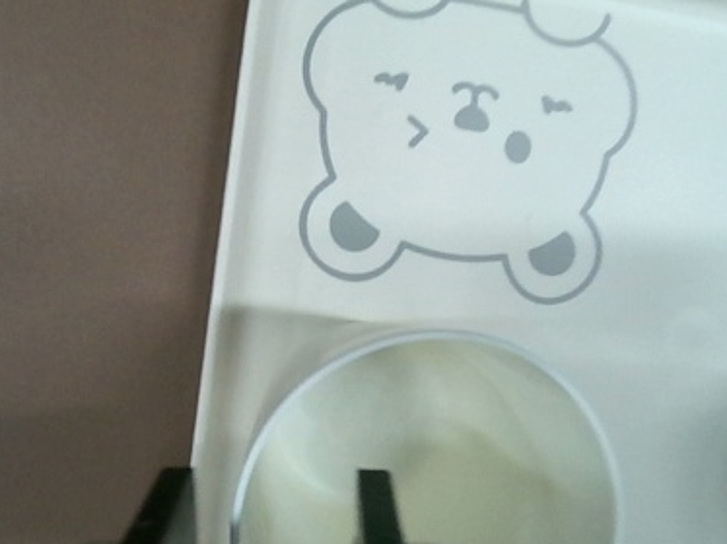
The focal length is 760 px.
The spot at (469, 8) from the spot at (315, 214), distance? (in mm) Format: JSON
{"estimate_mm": 76}
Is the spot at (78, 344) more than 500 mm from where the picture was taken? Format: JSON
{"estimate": false}
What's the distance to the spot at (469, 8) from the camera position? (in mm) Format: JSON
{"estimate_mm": 221}
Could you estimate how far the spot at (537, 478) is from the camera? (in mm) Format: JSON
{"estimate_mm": 199}
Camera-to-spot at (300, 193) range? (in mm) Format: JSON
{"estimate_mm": 216}
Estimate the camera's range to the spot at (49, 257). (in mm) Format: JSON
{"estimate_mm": 208}
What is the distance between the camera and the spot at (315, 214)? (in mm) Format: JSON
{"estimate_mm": 217}
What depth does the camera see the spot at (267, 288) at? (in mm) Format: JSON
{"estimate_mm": 216}
